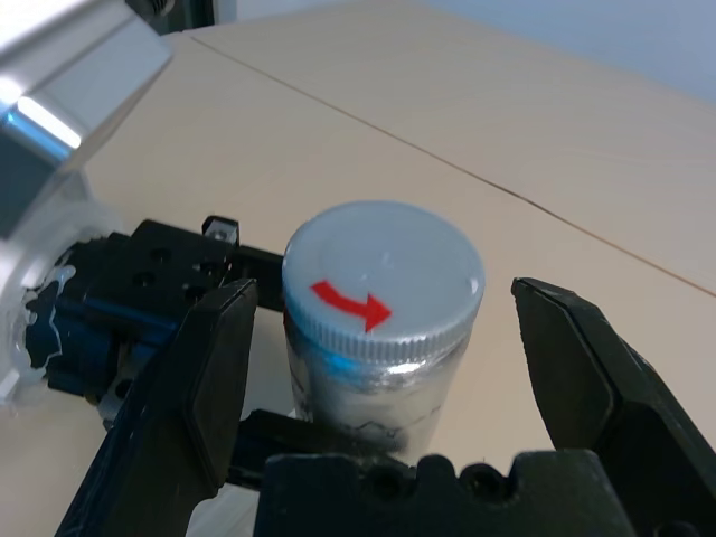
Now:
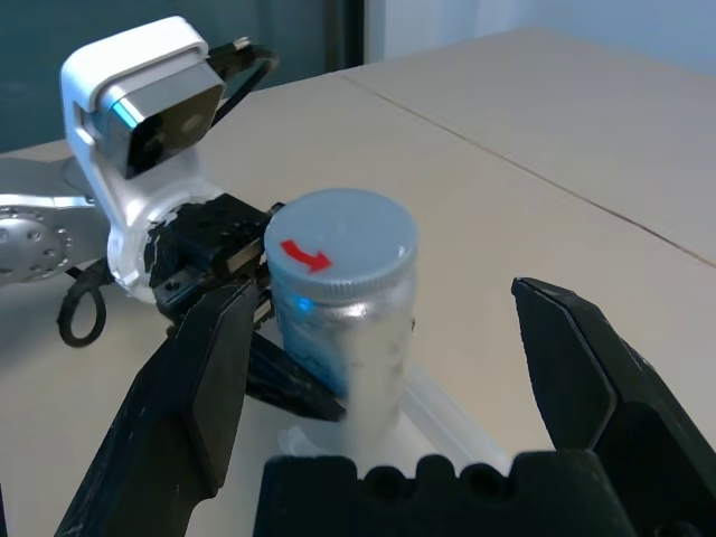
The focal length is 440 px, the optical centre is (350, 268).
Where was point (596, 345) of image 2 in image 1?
on the gripper
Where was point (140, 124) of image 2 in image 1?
moved
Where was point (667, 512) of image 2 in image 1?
on the gripper
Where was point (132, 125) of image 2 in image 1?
moved
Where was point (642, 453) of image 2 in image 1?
on the gripper
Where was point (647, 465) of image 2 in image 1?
on the gripper
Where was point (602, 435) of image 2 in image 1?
on the gripper
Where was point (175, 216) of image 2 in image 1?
moved
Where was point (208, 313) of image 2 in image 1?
on the gripper
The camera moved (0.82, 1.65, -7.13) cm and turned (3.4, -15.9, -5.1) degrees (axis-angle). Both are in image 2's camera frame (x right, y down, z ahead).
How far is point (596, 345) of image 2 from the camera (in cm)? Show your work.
In image 1: it moves with the camera, so can't triangulate
Depth by eye ~ 8.7 cm
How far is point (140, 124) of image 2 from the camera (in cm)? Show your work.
In image 1: it moved, so can't triangulate
Depth by eye ~ 12.1 cm
